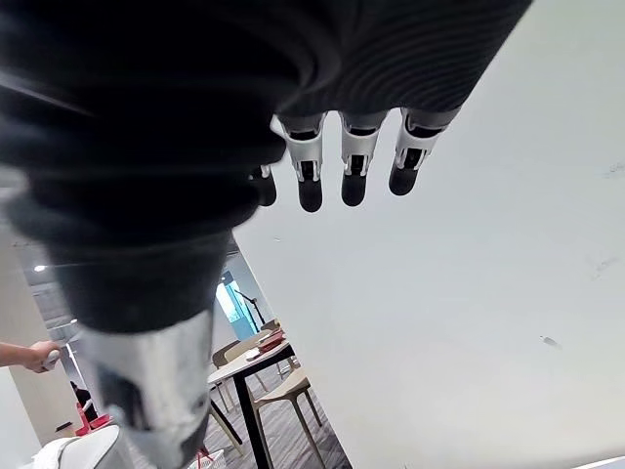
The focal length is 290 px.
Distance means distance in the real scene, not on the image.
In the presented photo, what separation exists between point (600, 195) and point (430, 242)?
8.52 inches

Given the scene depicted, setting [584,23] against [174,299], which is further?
[584,23]

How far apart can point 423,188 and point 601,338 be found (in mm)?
315

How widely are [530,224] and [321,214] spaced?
0.329 metres

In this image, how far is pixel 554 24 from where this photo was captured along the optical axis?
0.381 m

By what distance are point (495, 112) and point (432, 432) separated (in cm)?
53.2

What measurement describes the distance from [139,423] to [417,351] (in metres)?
0.521

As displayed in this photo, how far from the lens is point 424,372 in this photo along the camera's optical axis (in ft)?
1.687

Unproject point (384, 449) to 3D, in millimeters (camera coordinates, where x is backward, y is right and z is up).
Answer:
(-569, 153, -395)

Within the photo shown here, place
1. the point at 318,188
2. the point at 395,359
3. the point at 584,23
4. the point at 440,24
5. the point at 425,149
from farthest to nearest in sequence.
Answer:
1. the point at 395,359
2. the point at 584,23
3. the point at 318,188
4. the point at 425,149
5. the point at 440,24

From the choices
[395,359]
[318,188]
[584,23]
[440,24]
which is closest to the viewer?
[440,24]

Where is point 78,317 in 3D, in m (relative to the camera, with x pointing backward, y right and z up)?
(-0.065, -0.050, -0.016)

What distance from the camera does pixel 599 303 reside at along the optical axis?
0.390m

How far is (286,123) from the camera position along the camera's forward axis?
0.114 meters

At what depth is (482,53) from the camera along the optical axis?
0.238 ft

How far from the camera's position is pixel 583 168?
38.5cm

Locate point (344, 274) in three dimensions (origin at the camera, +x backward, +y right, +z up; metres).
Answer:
(-0.569, 0.076, -0.055)

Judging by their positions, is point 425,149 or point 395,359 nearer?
point 425,149

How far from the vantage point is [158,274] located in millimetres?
62

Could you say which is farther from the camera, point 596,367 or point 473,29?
point 596,367

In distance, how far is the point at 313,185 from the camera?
17.5cm

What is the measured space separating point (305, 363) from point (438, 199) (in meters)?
0.431

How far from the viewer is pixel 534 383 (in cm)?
43.5
